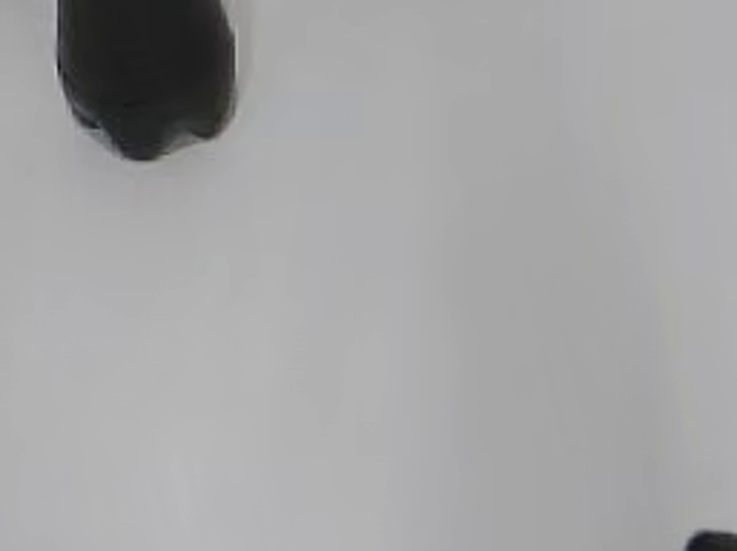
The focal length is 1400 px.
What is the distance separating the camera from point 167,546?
0.396 metres

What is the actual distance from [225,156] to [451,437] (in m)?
0.144

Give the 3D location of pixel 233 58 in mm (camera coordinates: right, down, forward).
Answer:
(-48, -76, 501)

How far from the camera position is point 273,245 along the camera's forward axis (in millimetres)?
472

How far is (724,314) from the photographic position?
44.8 cm

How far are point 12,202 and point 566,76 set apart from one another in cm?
20.5

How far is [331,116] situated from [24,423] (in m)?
0.164

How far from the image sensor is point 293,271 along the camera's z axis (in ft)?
1.523

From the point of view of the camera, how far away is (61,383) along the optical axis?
1.429 feet

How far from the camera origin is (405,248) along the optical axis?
47.0cm

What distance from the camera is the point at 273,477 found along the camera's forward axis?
411 mm

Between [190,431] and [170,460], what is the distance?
0.038 feet

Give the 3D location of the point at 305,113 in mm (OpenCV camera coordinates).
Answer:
(-23, -59, 514)

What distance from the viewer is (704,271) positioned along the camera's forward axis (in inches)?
18.12

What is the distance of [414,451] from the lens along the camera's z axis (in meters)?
0.416

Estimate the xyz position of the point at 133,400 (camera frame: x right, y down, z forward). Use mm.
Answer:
(-73, 39, 430)

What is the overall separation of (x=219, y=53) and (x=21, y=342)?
120mm

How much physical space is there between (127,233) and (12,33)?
12.1cm
